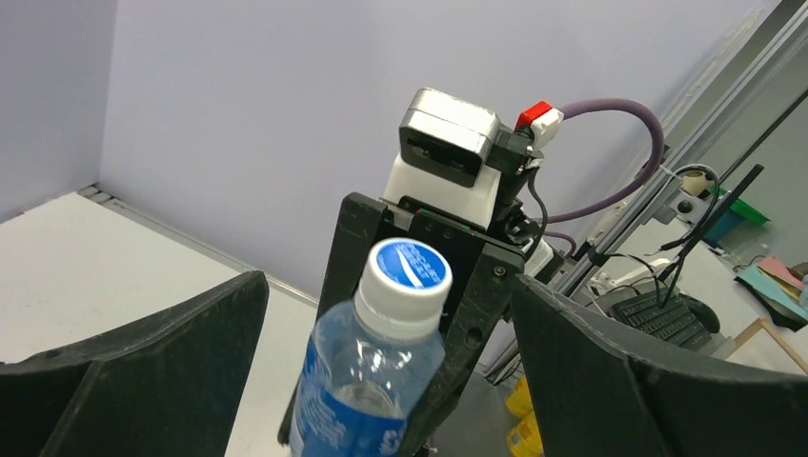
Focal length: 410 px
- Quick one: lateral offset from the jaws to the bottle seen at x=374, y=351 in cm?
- 0.4 cm to the left
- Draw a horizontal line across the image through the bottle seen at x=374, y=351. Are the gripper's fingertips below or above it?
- above
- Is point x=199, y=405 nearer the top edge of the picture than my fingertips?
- no
